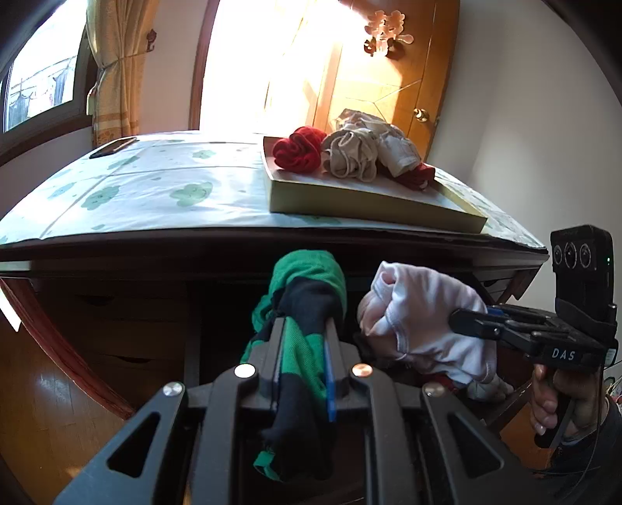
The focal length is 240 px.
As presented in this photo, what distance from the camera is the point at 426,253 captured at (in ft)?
0.79

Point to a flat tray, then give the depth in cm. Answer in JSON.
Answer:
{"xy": [368, 197], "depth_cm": 21.4}

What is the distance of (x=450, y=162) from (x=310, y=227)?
1.11m

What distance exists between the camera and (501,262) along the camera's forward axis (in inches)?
12.66

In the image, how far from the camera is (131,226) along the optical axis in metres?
0.15

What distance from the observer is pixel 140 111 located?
72.6cm

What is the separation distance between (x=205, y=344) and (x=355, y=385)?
5.83 inches

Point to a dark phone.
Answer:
[112, 147]

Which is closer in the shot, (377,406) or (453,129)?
(377,406)

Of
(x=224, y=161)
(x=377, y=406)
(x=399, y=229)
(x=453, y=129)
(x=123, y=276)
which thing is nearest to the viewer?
(x=377, y=406)

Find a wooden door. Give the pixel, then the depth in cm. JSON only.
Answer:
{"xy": [388, 77], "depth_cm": 86.9}

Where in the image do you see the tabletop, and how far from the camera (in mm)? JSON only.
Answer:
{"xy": [155, 194], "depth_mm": 207}

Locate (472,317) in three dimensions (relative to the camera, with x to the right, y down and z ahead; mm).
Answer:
(121, 37, 138)

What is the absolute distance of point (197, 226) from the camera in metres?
0.17

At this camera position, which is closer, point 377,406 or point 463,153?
point 377,406

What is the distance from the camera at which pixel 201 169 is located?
27.9 centimetres

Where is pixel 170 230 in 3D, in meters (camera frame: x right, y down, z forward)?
(-0.103, -0.027, 0.161)

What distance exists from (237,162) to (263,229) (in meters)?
0.20

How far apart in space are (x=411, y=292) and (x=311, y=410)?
0.340 feet

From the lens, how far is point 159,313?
261 millimetres

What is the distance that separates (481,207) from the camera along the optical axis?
1.498ft
